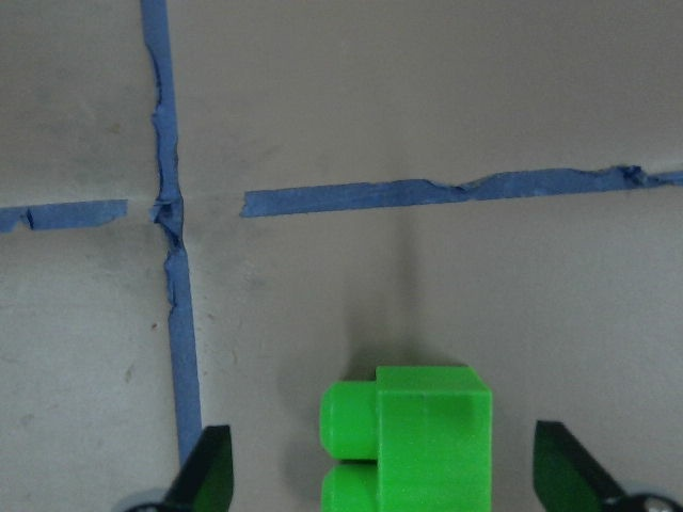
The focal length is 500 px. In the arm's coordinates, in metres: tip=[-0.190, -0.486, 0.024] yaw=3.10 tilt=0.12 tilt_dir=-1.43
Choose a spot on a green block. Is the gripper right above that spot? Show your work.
Green block: pixel (416, 424)
Spot straight below the gripper: (379, 429)
Error right in the image ≈ 0.013 m
Error up in the image ≈ 0.002 m
Image right, in the arm's axes = (cos(yaw), sin(yaw)) = (cos(3.10), sin(3.10)) = (-0.999, 0.042)
Image up, in the arm's axes = (-sin(yaw), cos(yaw)) = (-0.042, -0.999)
Move = error right * image right + error up * image up = 0.013 * (-0.999, 0.042) + 0.002 * (-0.042, -0.999) = (-0.013, -0.001) m
New position = tip + move = (-0.190, -0.486) + (-0.013, -0.001) = (-0.203, -0.487) m
Length of the move = sqrt((-0.013)^2 + (-0.001)^2) = 0.013 m
Lined up (within 0.02 m)? 0.013 < 0.02, so yes
